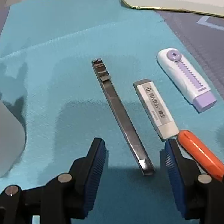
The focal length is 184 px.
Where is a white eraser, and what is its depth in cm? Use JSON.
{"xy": [156, 108], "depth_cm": 15.5}
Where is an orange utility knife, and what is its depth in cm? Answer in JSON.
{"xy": [202, 152], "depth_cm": 13.3}
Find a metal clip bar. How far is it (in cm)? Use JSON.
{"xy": [121, 115], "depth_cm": 15.6}
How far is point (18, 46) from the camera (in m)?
0.210
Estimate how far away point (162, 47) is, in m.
0.214
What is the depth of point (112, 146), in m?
0.144
